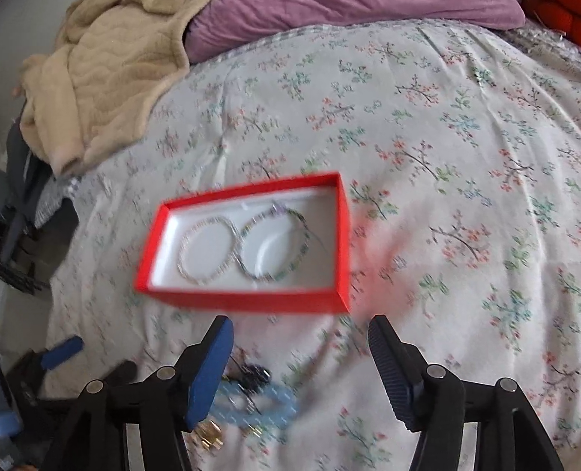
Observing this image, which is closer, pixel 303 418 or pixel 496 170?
pixel 303 418

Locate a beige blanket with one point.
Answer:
(105, 75)

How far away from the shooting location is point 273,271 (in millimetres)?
194

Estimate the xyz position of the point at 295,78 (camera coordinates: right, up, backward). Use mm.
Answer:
(4, 218, -318)

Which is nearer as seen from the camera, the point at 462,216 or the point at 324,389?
the point at 324,389

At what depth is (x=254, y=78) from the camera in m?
0.340

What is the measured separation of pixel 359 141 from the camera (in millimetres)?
260

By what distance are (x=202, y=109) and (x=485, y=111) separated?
39.2cm

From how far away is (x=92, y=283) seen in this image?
0.339 meters

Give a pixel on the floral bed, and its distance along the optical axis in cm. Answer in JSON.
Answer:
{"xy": [482, 177], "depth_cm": 19.6}

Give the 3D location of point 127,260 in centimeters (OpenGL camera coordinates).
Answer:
(-21.6, -3.0, -30.1)

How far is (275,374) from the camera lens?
0.612 ft

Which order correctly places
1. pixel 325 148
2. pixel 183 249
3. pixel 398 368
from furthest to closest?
pixel 325 148 → pixel 183 249 → pixel 398 368

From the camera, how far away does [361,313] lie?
0.618 feet

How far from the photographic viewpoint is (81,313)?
315mm

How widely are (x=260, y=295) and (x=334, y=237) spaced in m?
0.065

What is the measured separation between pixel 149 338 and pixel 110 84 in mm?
640

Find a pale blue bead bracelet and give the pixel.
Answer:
(264, 407)

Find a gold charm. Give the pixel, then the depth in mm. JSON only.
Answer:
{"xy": [209, 434], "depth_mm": 175}

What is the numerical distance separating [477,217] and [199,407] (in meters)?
0.234

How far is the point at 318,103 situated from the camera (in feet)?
1.003

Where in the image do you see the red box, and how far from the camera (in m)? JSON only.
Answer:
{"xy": [242, 298], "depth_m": 0.178}
